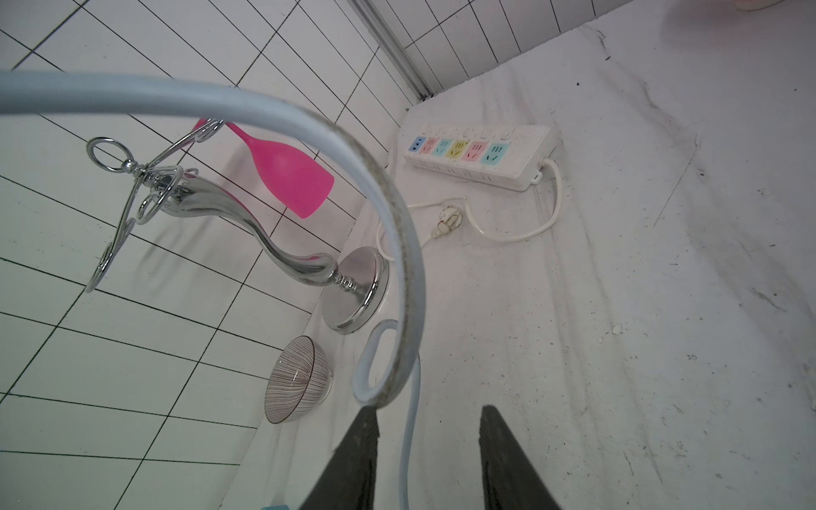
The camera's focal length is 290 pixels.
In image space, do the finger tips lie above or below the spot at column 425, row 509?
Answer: Above.
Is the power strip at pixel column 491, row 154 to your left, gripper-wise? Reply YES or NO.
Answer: NO.
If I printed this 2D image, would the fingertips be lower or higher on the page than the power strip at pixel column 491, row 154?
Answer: Lower.
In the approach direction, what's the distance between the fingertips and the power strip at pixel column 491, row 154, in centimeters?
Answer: 33.7
